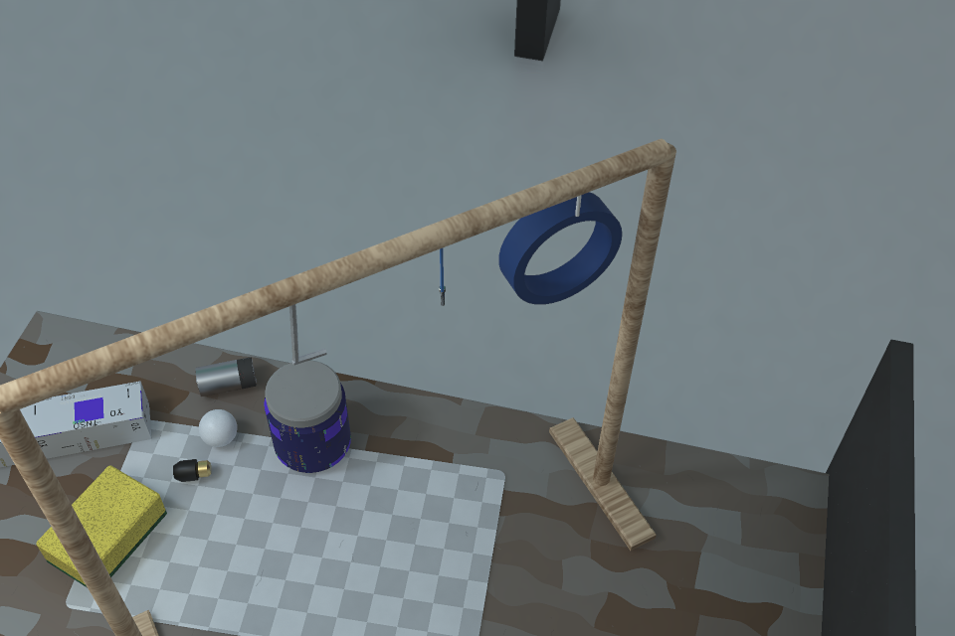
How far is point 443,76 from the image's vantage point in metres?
2.92

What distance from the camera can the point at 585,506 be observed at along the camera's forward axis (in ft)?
3.76

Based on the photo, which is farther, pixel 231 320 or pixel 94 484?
pixel 94 484

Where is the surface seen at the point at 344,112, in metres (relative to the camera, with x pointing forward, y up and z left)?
(2.828, 0.523, 0.338)

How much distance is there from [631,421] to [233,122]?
1.29m

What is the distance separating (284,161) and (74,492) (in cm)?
166.3

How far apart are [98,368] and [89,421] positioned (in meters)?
0.52

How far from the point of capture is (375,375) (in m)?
2.31

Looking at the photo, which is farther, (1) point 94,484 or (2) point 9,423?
(1) point 94,484

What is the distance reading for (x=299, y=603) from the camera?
3.515ft

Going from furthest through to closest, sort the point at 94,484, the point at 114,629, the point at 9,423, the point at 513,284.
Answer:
the point at 94,484, the point at 114,629, the point at 513,284, the point at 9,423

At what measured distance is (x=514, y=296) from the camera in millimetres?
2447

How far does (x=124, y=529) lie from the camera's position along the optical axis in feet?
3.53

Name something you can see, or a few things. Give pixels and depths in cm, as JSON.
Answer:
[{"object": "plug", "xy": [191, 470], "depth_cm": 114.0}, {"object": "jar", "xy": [307, 416], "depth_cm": 108.9}]

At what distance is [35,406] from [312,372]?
11.80 inches

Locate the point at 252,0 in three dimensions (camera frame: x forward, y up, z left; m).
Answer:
(3.126, 0.895, 0.634)

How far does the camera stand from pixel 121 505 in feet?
3.59

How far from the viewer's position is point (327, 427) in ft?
3.63
